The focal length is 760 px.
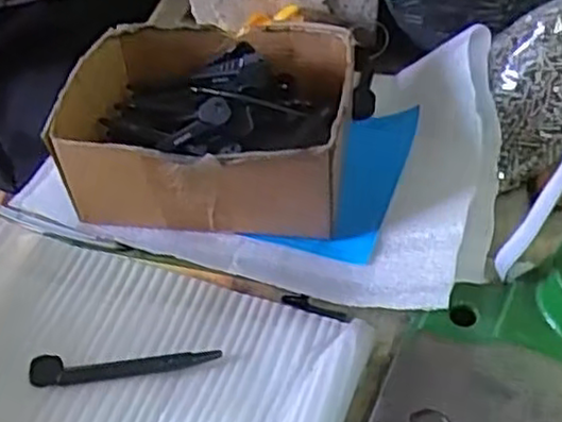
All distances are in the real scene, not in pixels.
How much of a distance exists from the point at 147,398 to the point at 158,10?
1.152 feet

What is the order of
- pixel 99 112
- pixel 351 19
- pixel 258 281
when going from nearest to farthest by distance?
pixel 258 281, pixel 99 112, pixel 351 19

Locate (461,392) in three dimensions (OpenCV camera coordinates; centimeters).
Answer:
(7.6, 7.7, 32.1)

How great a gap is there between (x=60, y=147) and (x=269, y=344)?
15.4 cm

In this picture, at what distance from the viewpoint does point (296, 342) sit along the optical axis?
1.287ft

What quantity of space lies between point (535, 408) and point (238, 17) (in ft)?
1.15

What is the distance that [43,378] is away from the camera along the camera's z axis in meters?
0.39

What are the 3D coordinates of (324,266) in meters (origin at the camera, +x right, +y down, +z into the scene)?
(0.024, 0.030, 0.416)

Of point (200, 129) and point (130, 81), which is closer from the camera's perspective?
point (200, 129)

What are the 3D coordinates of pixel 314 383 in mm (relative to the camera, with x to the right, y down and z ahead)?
(17, 84, 370)

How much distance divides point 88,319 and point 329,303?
0.13 metres

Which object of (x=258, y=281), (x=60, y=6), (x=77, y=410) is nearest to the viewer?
(x=77, y=410)

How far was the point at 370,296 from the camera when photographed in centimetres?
39.8

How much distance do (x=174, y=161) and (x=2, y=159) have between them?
36.3 cm

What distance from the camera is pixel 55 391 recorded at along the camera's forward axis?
15.02 inches

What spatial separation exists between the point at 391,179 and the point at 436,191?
0.04m

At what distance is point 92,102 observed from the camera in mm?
453

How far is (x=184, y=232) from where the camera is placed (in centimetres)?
43.9

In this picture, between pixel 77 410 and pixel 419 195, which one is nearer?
pixel 77 410

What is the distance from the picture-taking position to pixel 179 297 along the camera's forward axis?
1.387 feet

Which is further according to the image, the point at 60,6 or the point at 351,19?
the point at 60,6

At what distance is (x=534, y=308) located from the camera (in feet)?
1.22

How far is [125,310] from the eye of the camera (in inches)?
16.38
